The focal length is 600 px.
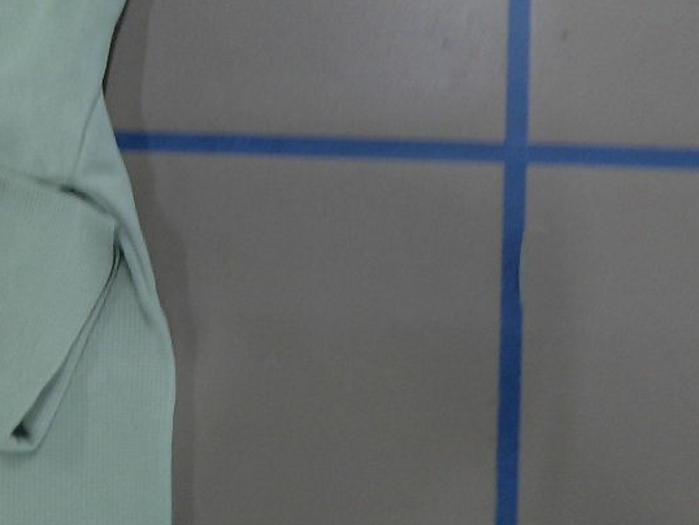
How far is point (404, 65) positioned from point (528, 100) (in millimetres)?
58

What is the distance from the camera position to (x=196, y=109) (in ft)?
0.913

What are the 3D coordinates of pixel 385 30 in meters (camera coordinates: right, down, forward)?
(0.017, -0.108, 0.280)

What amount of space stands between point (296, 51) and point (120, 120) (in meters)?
0.089

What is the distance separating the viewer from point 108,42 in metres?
0.274

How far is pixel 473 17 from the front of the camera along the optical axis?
27.9 centimetres

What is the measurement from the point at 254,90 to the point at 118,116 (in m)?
0.065

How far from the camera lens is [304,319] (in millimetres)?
271

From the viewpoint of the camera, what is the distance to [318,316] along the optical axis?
271mm

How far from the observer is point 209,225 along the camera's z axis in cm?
27.4

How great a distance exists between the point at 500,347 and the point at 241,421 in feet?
0.395

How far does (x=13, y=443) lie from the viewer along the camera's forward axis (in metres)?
0.264

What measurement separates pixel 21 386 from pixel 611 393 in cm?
26.3

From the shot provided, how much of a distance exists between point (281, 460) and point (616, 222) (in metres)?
0.183

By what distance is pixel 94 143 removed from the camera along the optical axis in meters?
0.265

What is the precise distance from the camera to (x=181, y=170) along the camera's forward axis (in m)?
0.276

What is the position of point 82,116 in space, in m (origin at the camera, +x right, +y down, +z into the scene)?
(-0.121, -0.066, 0.268)

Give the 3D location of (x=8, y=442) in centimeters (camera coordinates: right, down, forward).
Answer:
(-15.3, 8.1, 26.4)
